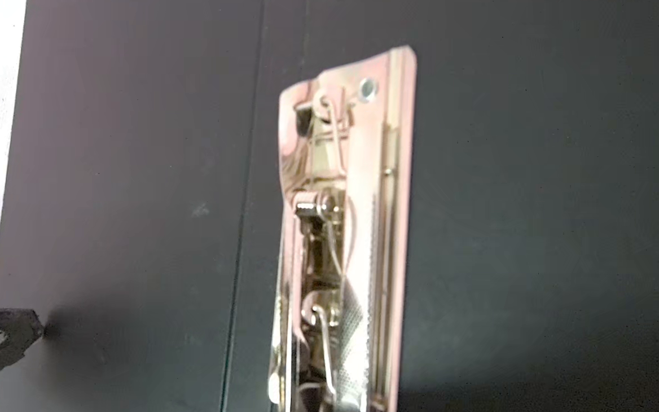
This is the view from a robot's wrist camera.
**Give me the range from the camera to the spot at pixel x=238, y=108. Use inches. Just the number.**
4.9

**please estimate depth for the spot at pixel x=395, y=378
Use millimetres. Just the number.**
84

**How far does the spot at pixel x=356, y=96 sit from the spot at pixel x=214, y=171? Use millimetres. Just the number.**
55

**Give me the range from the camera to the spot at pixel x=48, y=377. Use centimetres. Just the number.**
17.3

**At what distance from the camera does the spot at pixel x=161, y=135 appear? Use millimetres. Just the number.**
146

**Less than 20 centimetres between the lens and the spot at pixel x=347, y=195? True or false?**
True

